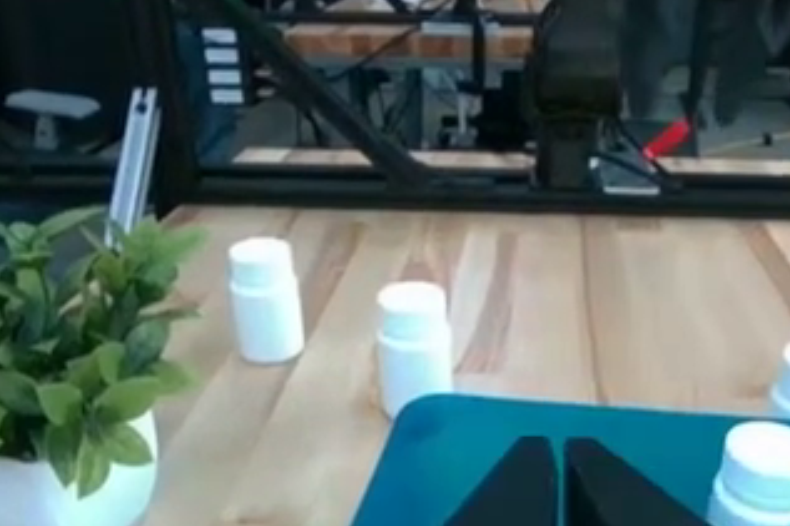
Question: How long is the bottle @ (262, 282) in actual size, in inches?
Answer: 3.1 inches

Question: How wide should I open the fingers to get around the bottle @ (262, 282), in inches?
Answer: 1.6 inches

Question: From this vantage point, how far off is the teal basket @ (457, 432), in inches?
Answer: 13.9 inches

